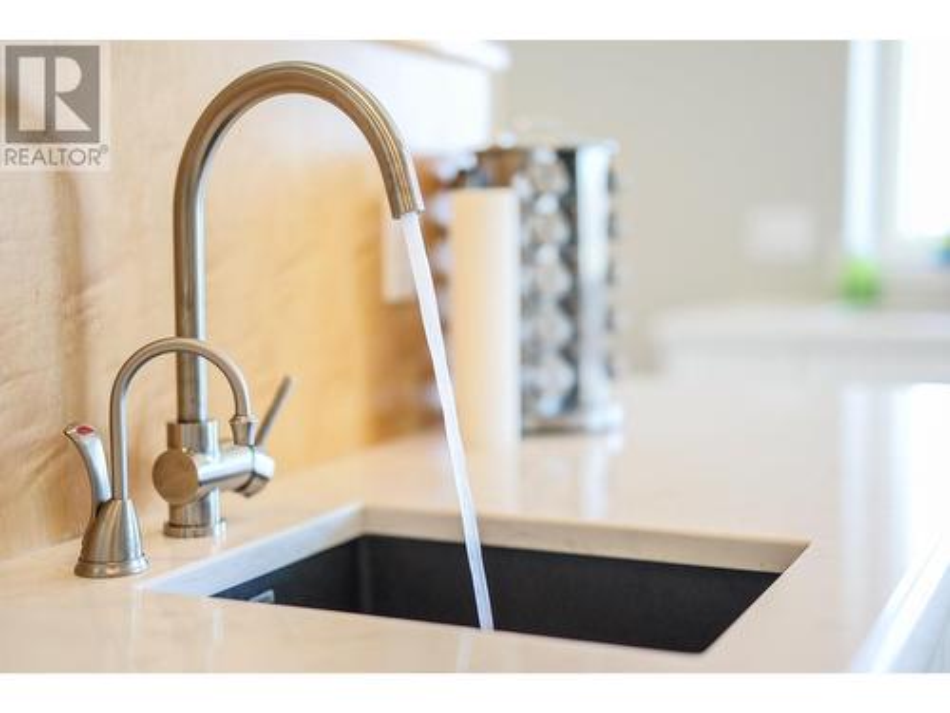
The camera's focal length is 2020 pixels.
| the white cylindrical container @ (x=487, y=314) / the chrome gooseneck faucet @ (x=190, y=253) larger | the chrome gooseneck faucet |
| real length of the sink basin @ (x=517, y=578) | 0.48 m |
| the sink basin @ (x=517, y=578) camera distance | 1.63 m |
